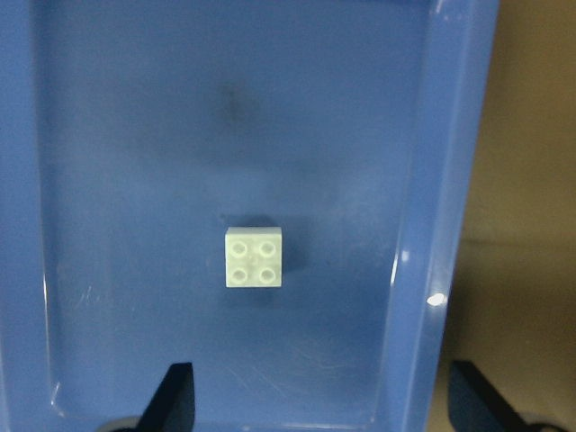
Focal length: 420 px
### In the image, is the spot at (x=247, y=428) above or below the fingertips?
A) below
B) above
A

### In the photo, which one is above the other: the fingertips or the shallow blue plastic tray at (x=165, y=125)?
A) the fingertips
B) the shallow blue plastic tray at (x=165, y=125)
B

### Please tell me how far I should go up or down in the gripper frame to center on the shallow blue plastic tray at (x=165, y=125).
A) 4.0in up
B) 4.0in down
A

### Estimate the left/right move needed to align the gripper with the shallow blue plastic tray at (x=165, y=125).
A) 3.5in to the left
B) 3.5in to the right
A

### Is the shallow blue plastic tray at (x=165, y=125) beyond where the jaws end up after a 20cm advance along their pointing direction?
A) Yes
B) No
B

